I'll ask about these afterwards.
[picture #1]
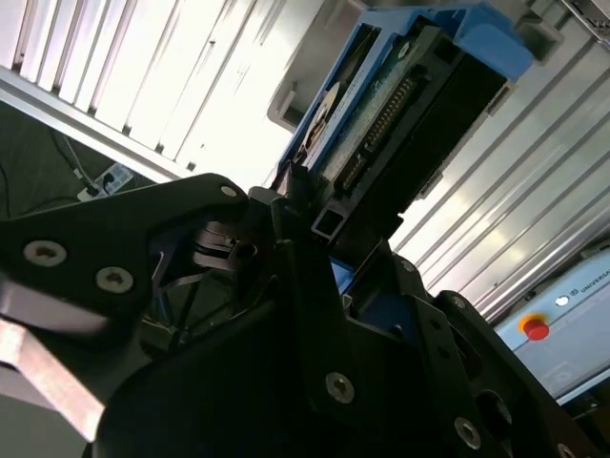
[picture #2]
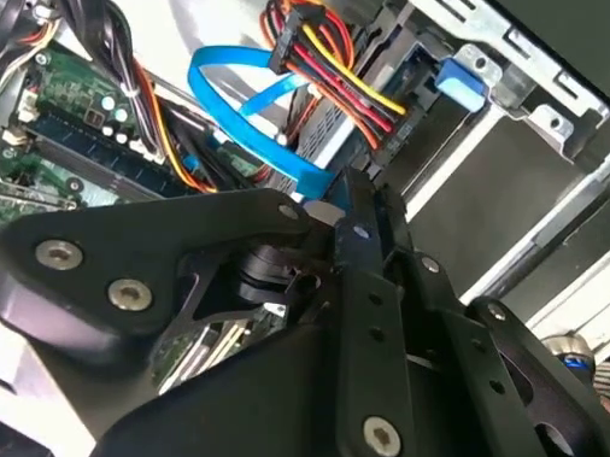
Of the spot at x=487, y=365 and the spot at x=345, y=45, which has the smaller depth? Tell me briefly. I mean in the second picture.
the spot at x=487, y=365
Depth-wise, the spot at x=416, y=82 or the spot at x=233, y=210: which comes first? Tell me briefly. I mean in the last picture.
Looks like the spot at x=233, y=210.
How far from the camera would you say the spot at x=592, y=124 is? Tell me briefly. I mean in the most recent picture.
Approximately 152 millimeters.
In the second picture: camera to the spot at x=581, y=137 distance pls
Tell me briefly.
It's about 157 millimeters away.
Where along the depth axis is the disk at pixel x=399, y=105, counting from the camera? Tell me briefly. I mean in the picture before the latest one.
108 millimeters or so.
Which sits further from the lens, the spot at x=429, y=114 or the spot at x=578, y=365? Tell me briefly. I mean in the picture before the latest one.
The spot at x=578, y=365 is more distant.
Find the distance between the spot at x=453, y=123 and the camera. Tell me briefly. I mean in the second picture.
I'd say 167 millimeters.
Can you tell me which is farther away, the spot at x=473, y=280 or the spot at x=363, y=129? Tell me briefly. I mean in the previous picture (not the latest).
The spot at x=473, y=280 sits farther back.
